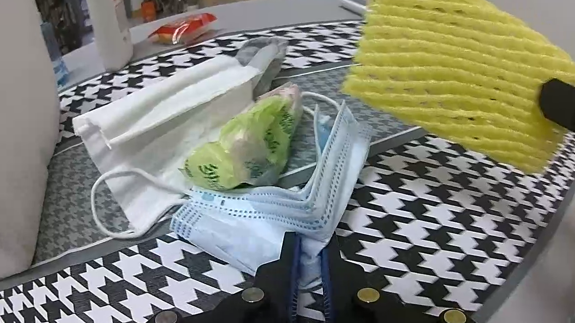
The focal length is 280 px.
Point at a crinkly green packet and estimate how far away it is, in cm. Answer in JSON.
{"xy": [243, 146], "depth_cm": 13.2}
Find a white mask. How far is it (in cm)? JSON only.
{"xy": [160, 123], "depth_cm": 12.8}
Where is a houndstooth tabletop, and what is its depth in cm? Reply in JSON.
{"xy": [421, 215], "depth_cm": 15.0}
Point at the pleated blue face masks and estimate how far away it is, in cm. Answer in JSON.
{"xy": [261, 215], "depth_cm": 12.2}
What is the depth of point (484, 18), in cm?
10.2
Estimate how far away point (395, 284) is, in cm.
12.2
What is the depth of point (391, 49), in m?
0.124
